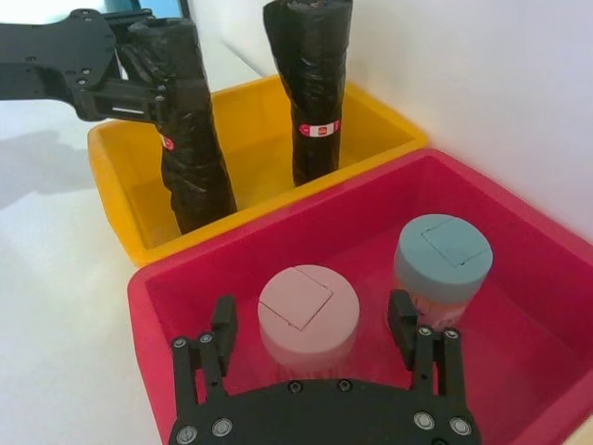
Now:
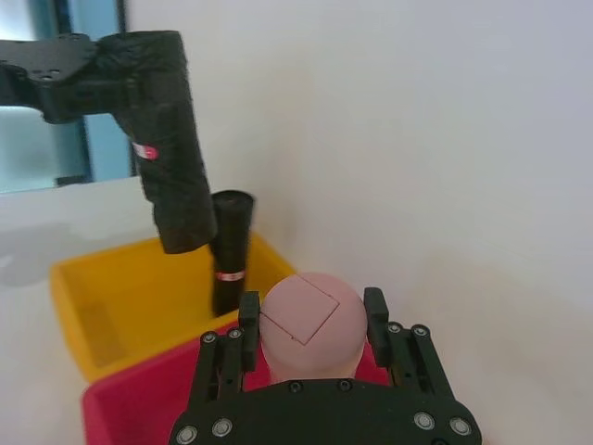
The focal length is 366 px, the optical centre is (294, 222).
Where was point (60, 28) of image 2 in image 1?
out of view
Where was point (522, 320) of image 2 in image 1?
out of view
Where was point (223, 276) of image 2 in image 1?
[309, 130]
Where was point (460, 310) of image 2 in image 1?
out of view
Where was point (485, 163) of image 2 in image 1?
out of view
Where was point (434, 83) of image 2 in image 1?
out of view
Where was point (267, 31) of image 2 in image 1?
out of view
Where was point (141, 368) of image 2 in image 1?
[203, 250]
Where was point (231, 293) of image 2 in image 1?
[320, 157]
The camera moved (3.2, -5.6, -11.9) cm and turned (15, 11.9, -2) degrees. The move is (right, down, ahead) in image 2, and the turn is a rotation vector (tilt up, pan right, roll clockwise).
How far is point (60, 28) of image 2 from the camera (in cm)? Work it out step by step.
Same point in image 1: out of view, so can't triangulate
Estimated depth ≈ 135.0 cm
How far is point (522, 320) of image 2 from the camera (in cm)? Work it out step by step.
Same point in image 1: out of view, so can't triangulate
Estimated depth ≈ 25.1 cm
